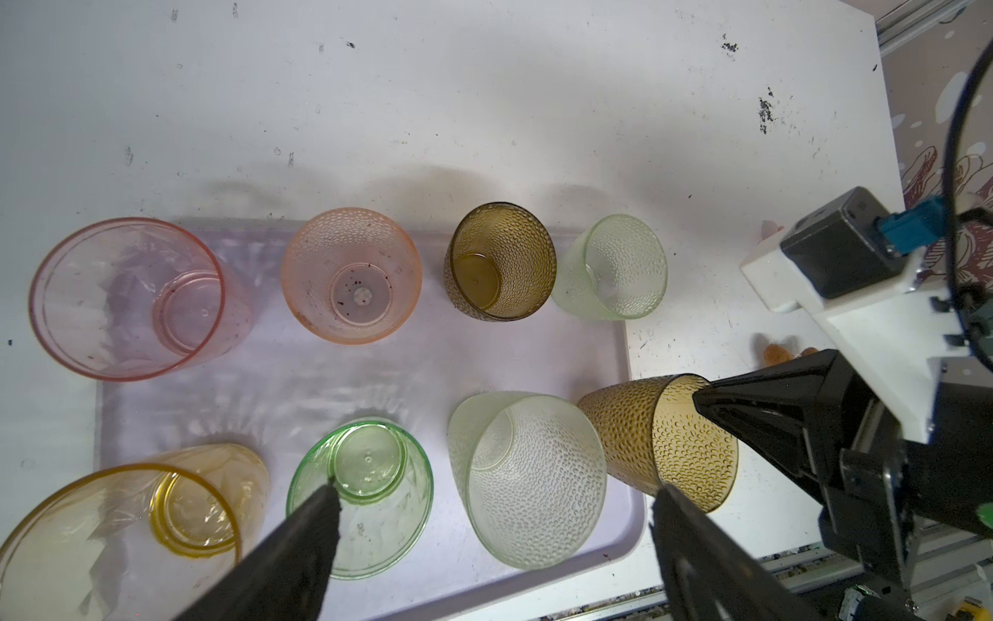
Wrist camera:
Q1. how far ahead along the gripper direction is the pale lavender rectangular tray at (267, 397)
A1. 130 mm

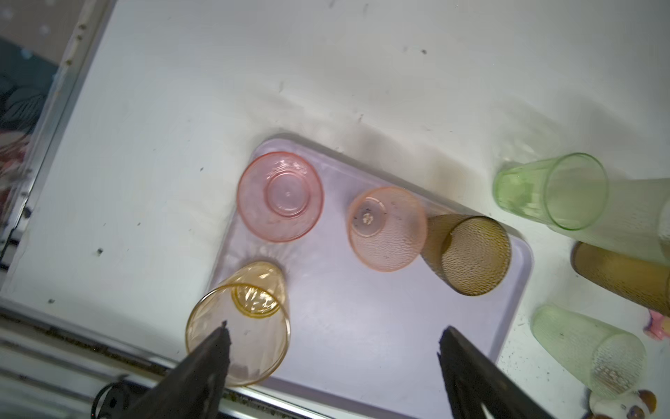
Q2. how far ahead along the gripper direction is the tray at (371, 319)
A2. 146 mm

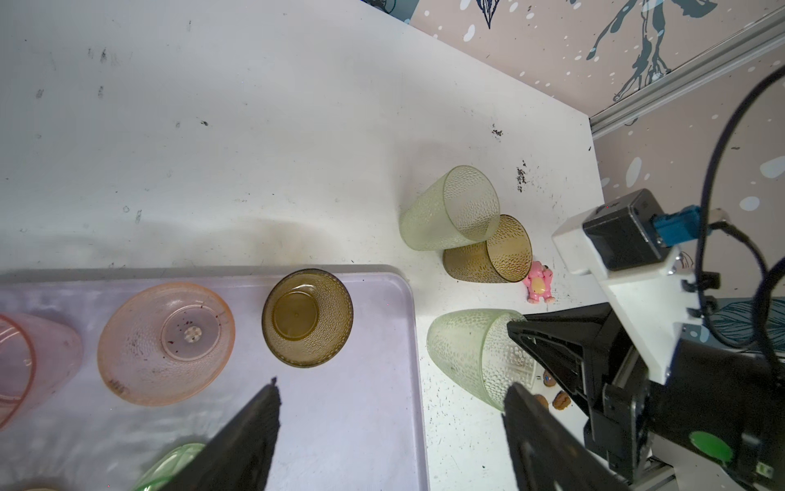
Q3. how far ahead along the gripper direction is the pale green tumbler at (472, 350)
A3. 95 mm

